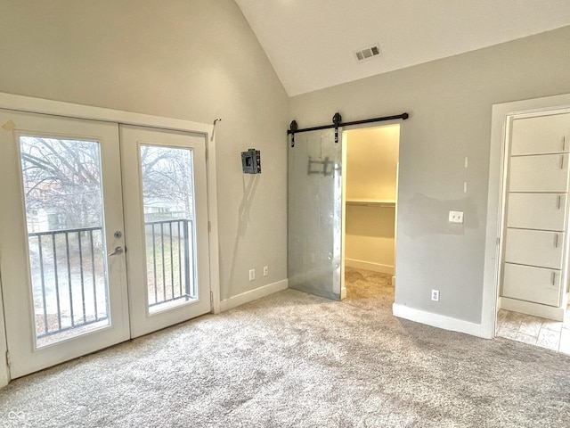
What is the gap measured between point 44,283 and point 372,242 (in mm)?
4458

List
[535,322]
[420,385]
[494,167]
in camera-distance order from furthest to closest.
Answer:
[535,322] → [494,167] → [420,385]

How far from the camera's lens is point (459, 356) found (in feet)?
8.65

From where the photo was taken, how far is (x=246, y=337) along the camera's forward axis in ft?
9.84

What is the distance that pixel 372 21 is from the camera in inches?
117

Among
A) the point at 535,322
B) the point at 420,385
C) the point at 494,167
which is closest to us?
the point at 420,385

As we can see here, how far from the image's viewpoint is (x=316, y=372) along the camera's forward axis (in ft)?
7.94

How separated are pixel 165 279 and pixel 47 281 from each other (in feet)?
3.28

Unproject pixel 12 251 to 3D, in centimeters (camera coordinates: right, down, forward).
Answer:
(-198, 28, 227)

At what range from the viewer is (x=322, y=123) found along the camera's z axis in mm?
3949

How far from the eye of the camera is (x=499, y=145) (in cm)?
275

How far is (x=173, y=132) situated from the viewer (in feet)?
10.1

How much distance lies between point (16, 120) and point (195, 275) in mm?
2008

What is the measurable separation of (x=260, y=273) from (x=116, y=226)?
188 centimetres

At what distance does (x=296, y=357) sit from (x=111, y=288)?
5.70 feet

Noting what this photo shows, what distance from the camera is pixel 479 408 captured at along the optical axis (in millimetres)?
2006

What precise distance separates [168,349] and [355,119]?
10.2 ft

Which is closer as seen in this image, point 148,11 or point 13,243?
point 13,243

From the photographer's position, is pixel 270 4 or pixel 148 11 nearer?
pixel 148 11

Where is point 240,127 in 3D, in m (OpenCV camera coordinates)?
(-0.53, -1.02, 3.68)

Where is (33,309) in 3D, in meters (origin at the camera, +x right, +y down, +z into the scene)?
(-1.93, 0.73, 2.38)

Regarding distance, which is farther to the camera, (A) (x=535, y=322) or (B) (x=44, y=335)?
(A) (x=535, y=322)

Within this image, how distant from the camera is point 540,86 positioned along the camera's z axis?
2.55 meters
